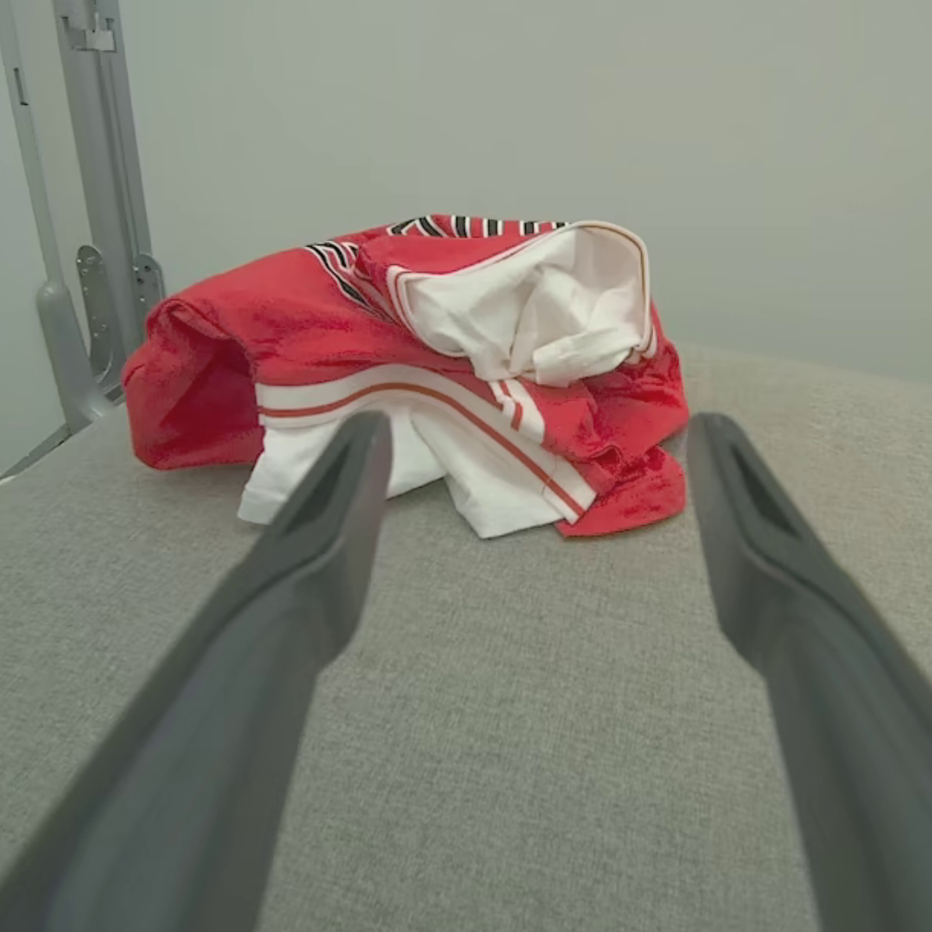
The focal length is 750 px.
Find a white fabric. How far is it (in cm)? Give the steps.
Pixel: (540, 314)
Edges: (513, 247), (547, 384)
Size in the image = sqrt((547 - 513)**2 + (384 - 247)**2) = 141 px
Actual size ~ 5.4 cm
Depth = focal length * actual size / size in the image = 750 * 5.4 / 141 = 28.7 cm
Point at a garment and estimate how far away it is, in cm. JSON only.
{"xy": [452, 322], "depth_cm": 26.7}
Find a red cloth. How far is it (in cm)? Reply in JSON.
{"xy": [282, 322], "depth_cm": 27.9}
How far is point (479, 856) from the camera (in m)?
0.194
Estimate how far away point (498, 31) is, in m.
0.691
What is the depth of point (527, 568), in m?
0.280
